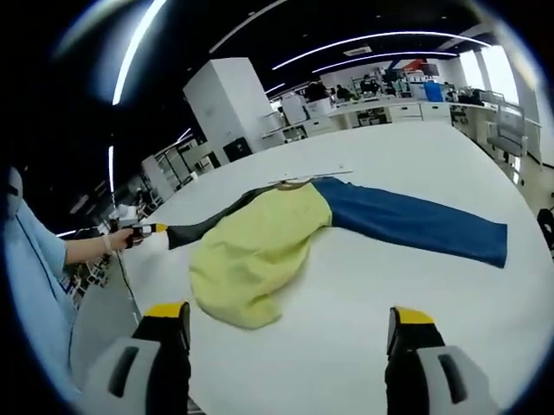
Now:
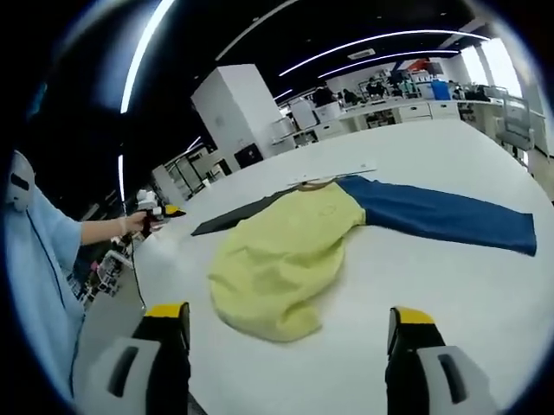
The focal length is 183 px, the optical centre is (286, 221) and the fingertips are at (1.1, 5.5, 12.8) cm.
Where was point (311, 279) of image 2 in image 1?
[274, 274]
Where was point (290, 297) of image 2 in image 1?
[256, 290]
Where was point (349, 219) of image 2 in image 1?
[317, 219]
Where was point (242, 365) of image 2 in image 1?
[214, 347]
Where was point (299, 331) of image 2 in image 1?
[262, 320]
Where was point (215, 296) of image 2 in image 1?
[194, 285]
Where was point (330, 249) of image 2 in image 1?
[295, 247]
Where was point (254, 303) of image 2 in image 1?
[226, 293]
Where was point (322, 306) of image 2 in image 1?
[282, 299]
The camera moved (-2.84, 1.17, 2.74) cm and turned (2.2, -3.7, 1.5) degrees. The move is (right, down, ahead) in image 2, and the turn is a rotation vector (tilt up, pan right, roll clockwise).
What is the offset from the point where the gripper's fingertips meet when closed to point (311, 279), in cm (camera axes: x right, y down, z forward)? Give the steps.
Match in image 1: (274, 274)
Lens distortion: small
With the camera's turn undone = (274, 274) rotated by (-2.2, 3.7, -1.5) degrees = (287, 282)
Disparity in x = 287 − 311 = -24 px
Pixels from centre = 287 − 286 = 1 px
Depth = (focal length × move right − pixels from centre × move ahead) ÷ disparity = (183 × (-2.84) − 1 × 2.74) ÷ (-24) = (-519.72 − 2.74) ÷ (-24) = -522.46 ÷ (-24) = 21.8 cm
Right of the camera ≈ 3.1 cm
Down from the camera ≈ 7.3 cm
From the fingertips = (right, down, depth) − fingertips = (3.1, 7.3, 21.8) − (1.1, 5.5, 12.8) = (2.0, 1.8, 9.0) cm
Is that point where the fingertips would close? no
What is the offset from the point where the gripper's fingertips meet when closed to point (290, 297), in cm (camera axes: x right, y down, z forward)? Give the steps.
Match in image 1: (256, 290)
Lens distortion: too large to triangulate
Depth ≈ 20.7 cm
Right of the camera ≈ 0.5 cm
Down from the camera ≈ 9.3 cm
From the fingertips = (right, down, depth) − fingertips = (0.5, 9.3, 20.7) − (1.1, 5.5, 12.8) = (-0.6, 3.8, 7.9) cm
Is that point where the fingertips would close? no
